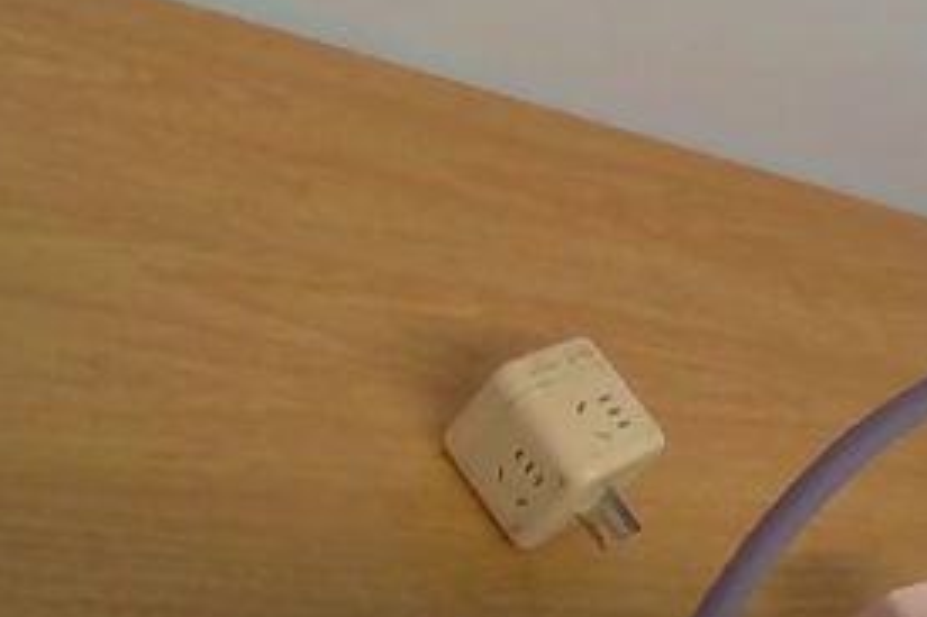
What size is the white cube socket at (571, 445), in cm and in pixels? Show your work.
Physical size ≈ 7.1 cm
Edges: (490, 508), (635, 398)
Size in the image = sqrt((635 - 490)^2 + (508 - 398)^2) = 182 px
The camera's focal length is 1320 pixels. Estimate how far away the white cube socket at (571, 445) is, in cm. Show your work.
Distance from the camera = focal length * physical size / size in the image = 1320 * 7.1 / 182 = 51.5 cm
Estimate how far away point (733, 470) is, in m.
0.629
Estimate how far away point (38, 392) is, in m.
0.444
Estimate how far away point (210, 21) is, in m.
0.627
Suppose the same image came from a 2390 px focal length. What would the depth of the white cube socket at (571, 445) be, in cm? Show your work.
Distance from the camera = focal length * physical size / size in the image = 2390 * 7.1 / 182 = 93.2 cm
